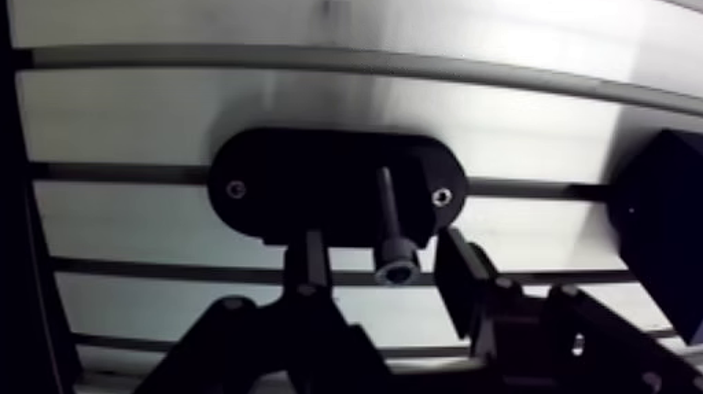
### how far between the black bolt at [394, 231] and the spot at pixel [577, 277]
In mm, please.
It comes to 141 millimetres.

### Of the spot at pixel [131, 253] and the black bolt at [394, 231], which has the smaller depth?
It looks like the black bolt at [394, 231] is nearer.

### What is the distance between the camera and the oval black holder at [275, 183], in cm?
It's 19.9 centimetres away.

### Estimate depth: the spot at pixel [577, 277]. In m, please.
0.264 metres.

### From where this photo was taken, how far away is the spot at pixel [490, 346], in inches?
Its depth is about 4.4 inches.

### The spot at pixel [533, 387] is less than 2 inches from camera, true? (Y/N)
N

